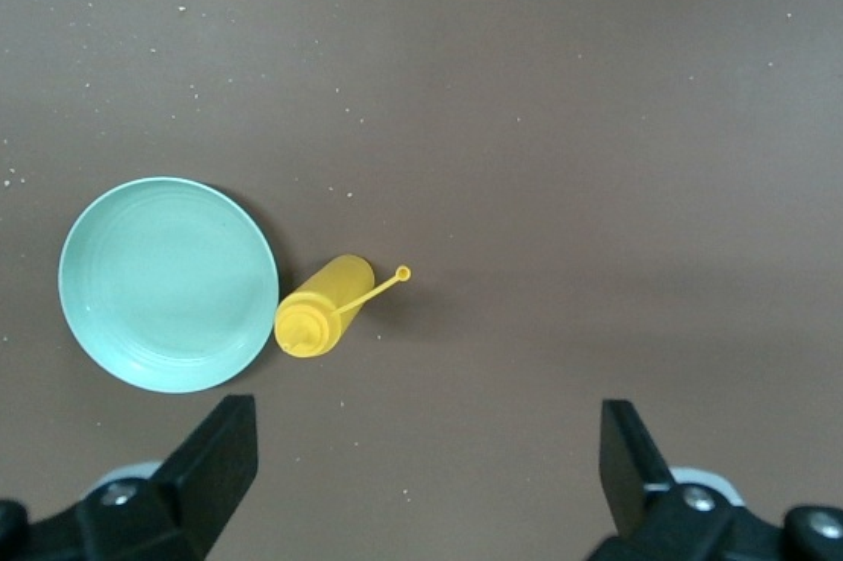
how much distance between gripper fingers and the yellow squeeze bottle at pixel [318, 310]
about 25.7 cm
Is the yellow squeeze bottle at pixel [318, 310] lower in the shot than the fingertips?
no
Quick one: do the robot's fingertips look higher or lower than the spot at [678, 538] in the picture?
higher
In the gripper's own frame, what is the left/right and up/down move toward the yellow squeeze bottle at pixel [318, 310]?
left: 9.2 cm, then down: 4.4 cm
